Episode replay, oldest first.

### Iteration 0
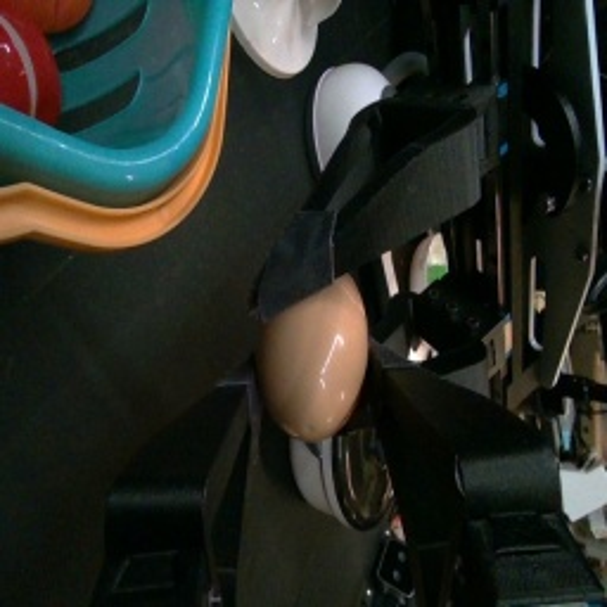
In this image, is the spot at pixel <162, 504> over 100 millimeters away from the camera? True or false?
False

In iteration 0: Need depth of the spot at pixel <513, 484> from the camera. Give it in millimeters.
71 millimeters


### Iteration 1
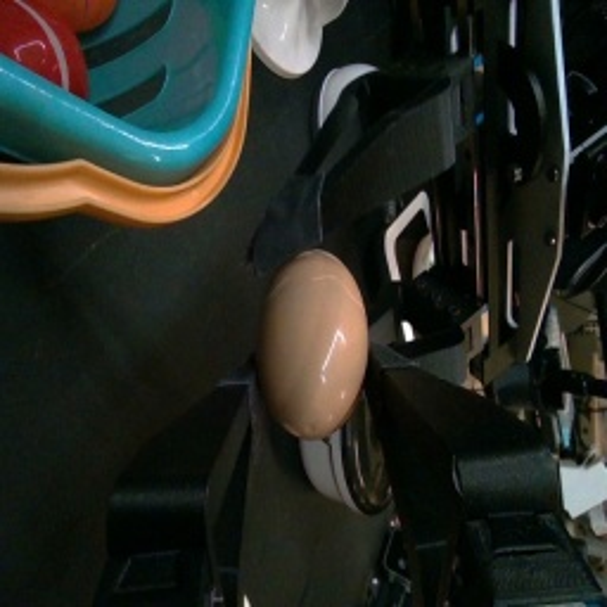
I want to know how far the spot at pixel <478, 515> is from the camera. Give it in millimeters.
71 millimeters

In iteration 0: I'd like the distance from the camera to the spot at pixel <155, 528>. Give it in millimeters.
69 millimeters

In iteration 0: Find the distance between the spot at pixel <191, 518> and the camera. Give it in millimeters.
69 millimeters

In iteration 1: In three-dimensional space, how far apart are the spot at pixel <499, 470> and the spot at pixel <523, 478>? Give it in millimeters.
5 millimeters

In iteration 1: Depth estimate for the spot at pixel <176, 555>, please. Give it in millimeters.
69 millimeters

